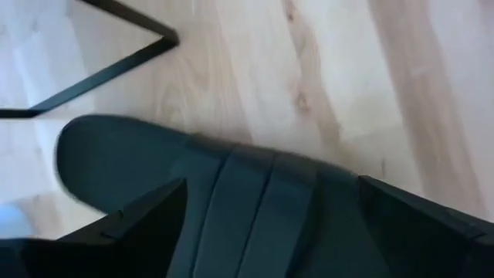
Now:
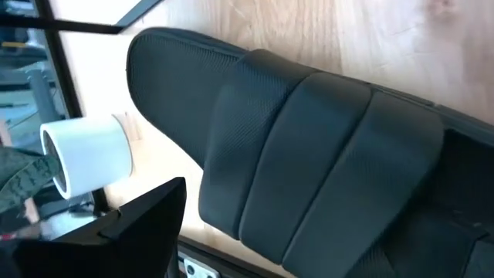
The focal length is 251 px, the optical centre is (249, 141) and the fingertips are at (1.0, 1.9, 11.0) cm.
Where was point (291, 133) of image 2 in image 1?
[228, 188]
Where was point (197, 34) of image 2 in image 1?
[133, 119]
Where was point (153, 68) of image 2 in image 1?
[87, 149]
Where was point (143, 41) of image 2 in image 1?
[76, 128]
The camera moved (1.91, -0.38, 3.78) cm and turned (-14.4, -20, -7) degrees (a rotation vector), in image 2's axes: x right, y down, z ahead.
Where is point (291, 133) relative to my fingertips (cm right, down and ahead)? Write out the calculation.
In image 1: (228, 188)
Lens distortion: small
Without the rotation = (228, 188) rotated by (14.4, 20, 7) degrees = (315, 127)
Parallax in x = 315 - 291 = 24 px
Pixels from centre = 315 - 249 = 66 px
Depth = (focal length * move right - pixels from centre * move ahead) / parallax = (251 * 1.91 - 66 * 3.78) / 24 = (479.41 - 249.48) / 24 = 229.93 / 24 = 9.6 cm
Right of the camera = (x - centre x) * depth / focal length = (291 - 249) * 9.6 / 251 = 1.6 cm
Down from the camera = (y - centre y) * depth / focal length = (133 - 141) * 9.6 / 251 = -0.3 cm
From the fingertips = (right, down, depth) - fingertips = (1.6, -0.3, 9.6) - (1.0, 1.9, 11.0) = (0.6, -2.2, -1.4) cm
Between the fingers? no
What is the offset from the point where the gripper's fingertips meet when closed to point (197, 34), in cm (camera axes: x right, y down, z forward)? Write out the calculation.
In image 1: (133, 119)
Lens distortion: small
Without the rotation = (133, 119) rotated by (14.4, 20, 7) degrees = (232, 49)
Parallax in x = 232 - 197 = 35 px
Pixels from centre = 232 - 249 = -17 px
Depth = (focal length * move right - pixels from centre * move ahead) / parallax = (251 * 1.91 - (-17) * 3.78) / 35 = (479.41 - (-64.26)) / 35 = 543.67 / 35 = 15.5 cm
Right of the camera = (x - centre x) * depth / focal length = (197 - 249) * 15.5 / 251 = -3.2 cm
Down from the camera = (y - centre y) * depth / focal length = (34 - 141) * 15.5 / 251 = -6.6 cm
From the fingertips = (right, down, depth) - fingertips = (-3.2, -6.6, 15.5) - (1.0, 1.9, 11.0) = (-4.2, -8.5, 4.5) cm
Between the fingers? no
